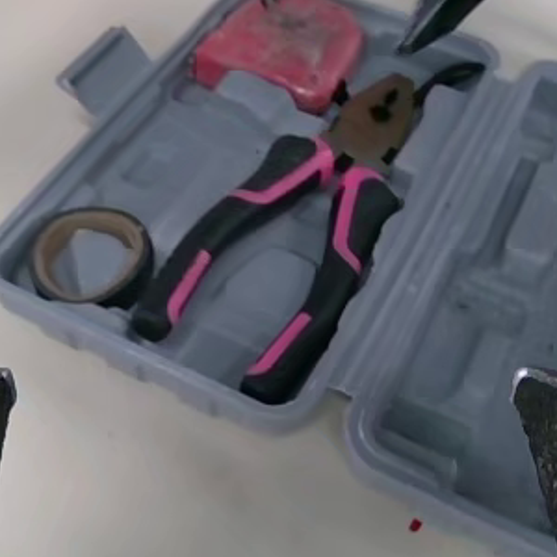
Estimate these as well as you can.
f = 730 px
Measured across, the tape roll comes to 4.1 cm.
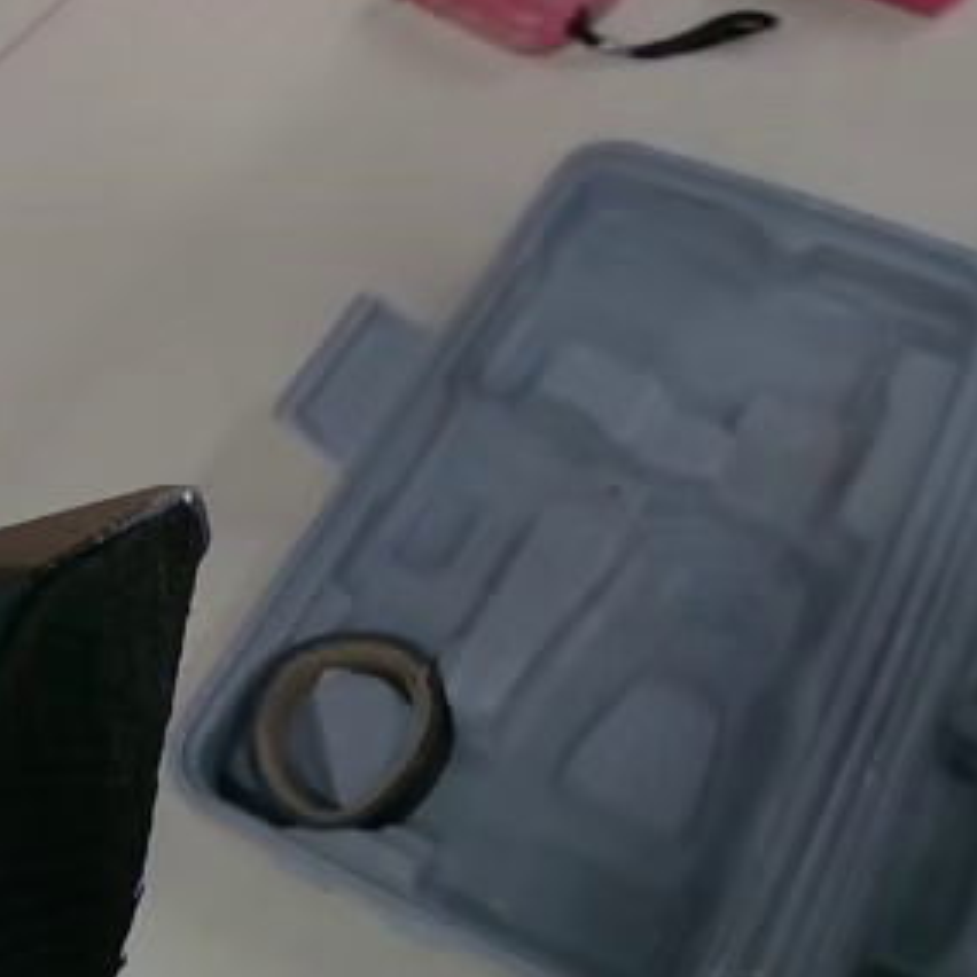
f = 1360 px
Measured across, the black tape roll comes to 4.1 cm.
